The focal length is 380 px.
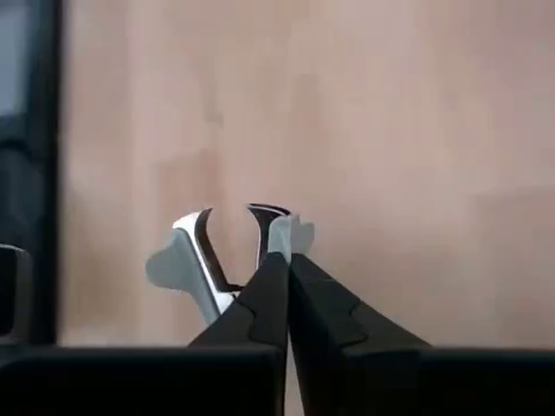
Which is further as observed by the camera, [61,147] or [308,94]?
[61,147]

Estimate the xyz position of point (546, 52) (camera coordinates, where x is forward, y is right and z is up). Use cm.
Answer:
(13.8, 9.5, 5.5)

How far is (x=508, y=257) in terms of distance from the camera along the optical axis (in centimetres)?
12.8

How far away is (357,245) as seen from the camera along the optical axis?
0.467 feet

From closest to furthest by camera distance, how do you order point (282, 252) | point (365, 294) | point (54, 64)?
1. point (282, 252)
2. point (365, 294)
3. point (54, 64)

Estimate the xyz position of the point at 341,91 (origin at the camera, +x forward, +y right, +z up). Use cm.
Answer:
(15.7, 2.6, 4.8)

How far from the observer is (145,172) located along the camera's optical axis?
17.8 centimetres

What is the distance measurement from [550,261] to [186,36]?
0.594 feet

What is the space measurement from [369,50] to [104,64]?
14.1cm

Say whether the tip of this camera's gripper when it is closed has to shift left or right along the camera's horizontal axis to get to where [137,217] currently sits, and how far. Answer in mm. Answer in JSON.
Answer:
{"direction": "left", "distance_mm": 70}

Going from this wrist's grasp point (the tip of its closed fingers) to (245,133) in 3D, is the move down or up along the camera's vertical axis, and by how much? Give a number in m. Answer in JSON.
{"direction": "up", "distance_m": 0.051}

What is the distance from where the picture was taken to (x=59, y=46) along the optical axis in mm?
215

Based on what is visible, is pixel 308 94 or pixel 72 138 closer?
pixel 308 94

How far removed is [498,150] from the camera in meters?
0.136

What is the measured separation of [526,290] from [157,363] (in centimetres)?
12.9

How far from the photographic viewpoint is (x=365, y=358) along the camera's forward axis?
0.055 meters

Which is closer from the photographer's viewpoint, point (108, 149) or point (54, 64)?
point (108, 149)

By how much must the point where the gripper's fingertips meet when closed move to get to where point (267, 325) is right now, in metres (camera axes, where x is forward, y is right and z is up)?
(-0.045, -0.005, -0.002)

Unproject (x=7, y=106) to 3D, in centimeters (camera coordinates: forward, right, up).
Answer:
(21.1, -16.0, 6.0)

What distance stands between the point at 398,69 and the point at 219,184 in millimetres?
87

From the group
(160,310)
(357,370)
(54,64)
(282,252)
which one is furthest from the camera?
(54,64)

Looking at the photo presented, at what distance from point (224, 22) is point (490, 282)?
0.526 ft

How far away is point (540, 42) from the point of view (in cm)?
14.0

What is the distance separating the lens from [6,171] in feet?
0.612

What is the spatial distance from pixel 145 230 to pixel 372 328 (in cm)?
13.1

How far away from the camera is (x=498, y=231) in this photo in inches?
5.14

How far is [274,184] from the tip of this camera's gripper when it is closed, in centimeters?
5.5
